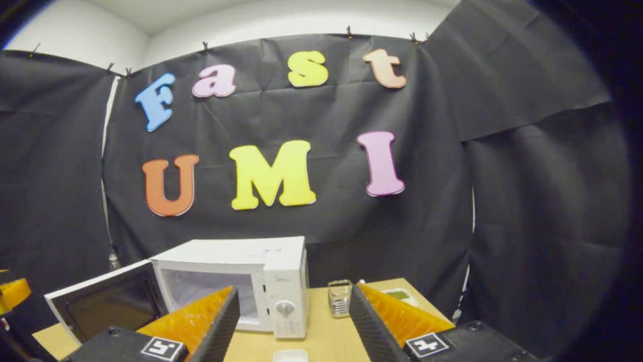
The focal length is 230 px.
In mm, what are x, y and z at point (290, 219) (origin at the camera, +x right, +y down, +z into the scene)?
(-122, 176, 897)

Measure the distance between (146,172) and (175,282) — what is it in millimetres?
645

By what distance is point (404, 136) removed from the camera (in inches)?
35.88

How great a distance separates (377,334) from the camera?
0.273 ft

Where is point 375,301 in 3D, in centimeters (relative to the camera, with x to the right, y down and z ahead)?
(3.5, 7.9, 11.5)

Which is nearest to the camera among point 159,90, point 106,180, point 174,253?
point 174,253

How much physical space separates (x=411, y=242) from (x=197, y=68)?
4.605 ft

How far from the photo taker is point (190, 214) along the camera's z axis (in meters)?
0.876

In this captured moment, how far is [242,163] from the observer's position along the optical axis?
36.45 inches

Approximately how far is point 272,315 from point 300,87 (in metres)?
0.987

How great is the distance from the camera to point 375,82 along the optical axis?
956 mm

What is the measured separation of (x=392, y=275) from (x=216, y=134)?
104.8cm

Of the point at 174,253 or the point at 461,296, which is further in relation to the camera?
the point at 461,296

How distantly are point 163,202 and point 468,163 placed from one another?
1.398 metres

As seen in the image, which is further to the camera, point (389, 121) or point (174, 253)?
point (389, 121)

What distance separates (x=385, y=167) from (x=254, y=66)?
825mm

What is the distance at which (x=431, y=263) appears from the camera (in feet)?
2.842

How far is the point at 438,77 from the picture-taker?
0.943m

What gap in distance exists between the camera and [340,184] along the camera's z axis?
0.910 m

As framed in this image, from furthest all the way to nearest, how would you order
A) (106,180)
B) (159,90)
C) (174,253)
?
(159,90) → (106,180) → (174,253)

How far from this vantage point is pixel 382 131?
0.927 metres

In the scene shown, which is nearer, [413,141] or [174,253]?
[174,253]

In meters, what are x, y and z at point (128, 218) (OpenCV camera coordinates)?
(-0.931, 0.187, 0.794)
